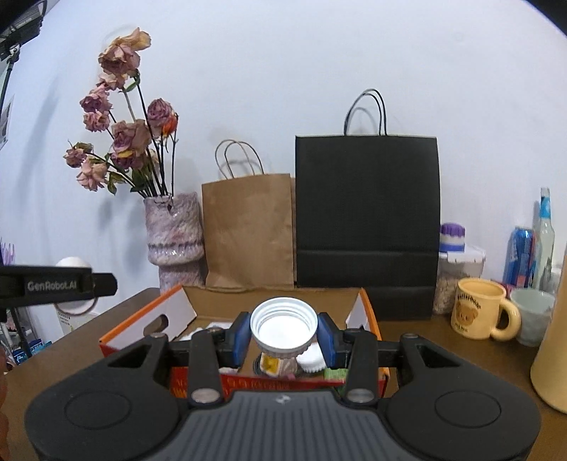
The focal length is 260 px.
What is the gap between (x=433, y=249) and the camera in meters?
0.40

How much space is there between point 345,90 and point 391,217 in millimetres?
297

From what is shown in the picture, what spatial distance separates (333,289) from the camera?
425 millimetres

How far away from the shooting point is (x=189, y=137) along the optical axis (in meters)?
0.57

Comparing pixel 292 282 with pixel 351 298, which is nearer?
pixel 351 298

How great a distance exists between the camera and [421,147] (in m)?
0.37

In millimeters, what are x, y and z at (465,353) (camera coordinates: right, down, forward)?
(273, 147, 309)

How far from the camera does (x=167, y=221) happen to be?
0.50 metres

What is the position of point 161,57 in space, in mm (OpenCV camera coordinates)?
(-353, -568, 530)

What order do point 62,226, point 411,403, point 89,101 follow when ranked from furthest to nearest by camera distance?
1. point 62,226
2. point 89,101
3. point 411,403

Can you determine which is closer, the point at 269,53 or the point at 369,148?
the point at 369,148

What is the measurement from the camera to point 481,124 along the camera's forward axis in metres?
0.41

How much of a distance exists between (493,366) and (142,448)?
41.3 cm

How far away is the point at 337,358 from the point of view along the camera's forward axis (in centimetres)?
9.7

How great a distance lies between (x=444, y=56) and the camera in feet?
1.27

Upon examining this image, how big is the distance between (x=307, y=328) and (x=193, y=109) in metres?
0.62

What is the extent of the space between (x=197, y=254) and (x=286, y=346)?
467mm
